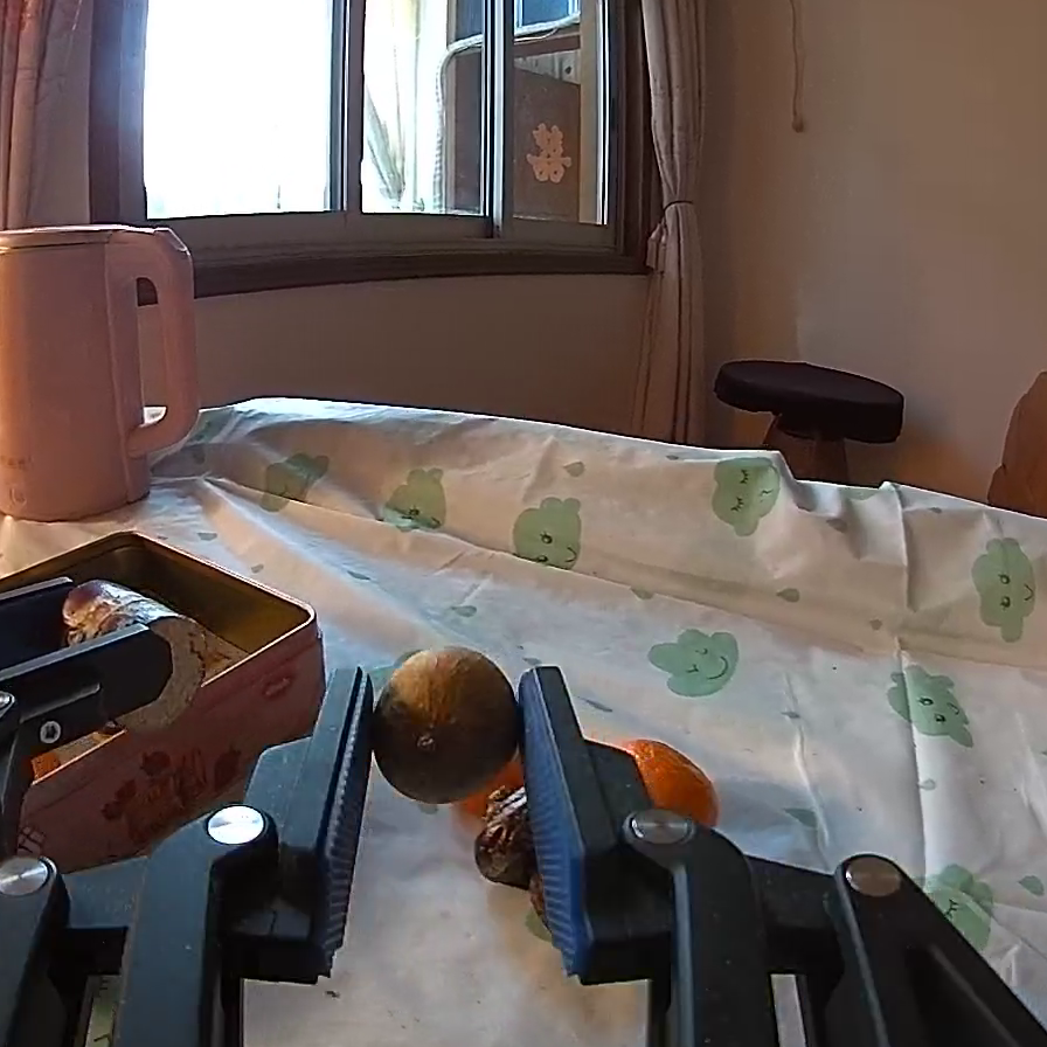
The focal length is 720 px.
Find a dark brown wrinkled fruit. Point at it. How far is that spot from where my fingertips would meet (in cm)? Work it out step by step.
Where the fingertips would meet: pixel (444, 699), depth ≈ 12.9 cm
Dark brown wrinkled fruit: pixel (445, 727), depth ≈ 11.1 cm
Ahead = object depth − fingertip depth = 11.1 − 12.9 = -1.8 cm
Right of the fingertips ≈ 0.0 cm
Down from the fingertips ≈ 0.0 cm
Straight-line distance = √(ahead² + right² + down²) = √((-1.8)² + 0.0² + 0.0²) = 1.8 cm
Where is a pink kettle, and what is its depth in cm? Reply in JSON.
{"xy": [63, 379], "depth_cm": 46.5}
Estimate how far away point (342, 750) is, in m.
0.10
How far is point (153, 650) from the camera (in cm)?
15.2
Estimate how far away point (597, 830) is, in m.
0.08
